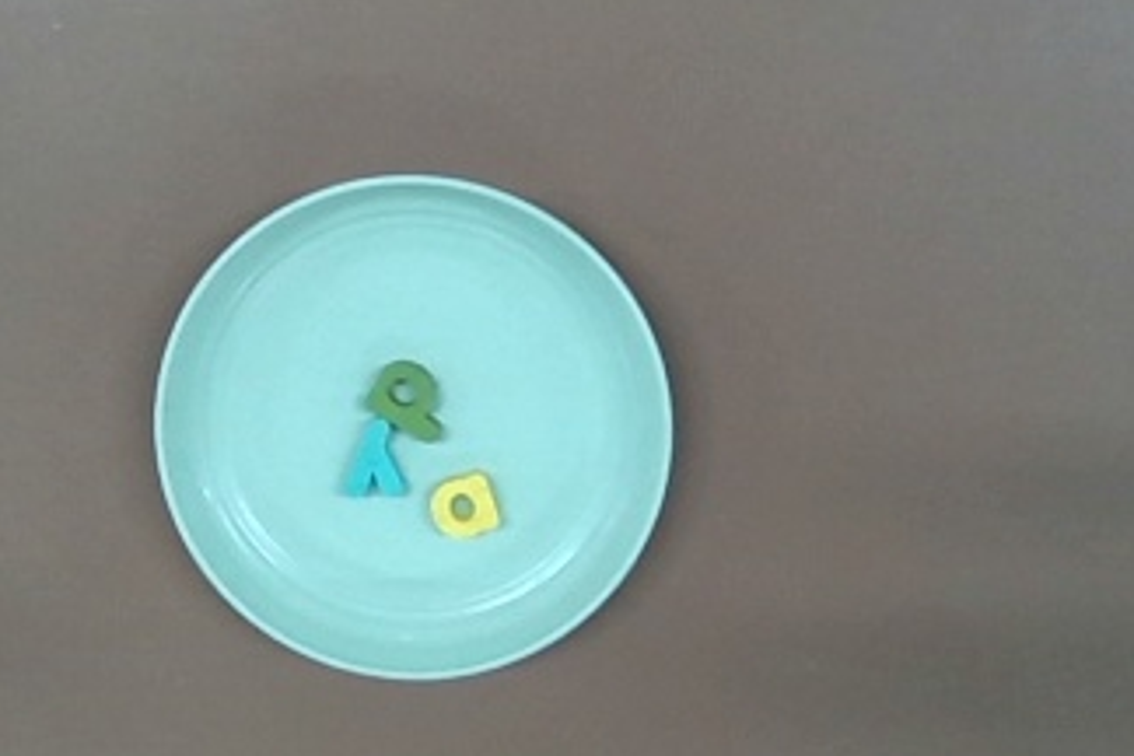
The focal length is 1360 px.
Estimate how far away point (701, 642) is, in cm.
55.5
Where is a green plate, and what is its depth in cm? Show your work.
Position in the image: (281, 498)
Edge pixels: (155, 428), (673, 428)
Size in pixels = 673 - 155 = 518 px
Physical size ≈ 20.0 cm
Depth = focal length * physical size / size in pixels = 1360 * 20.0 / 518 = 52.5 cm
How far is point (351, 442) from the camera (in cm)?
54.2
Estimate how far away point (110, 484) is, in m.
0.557
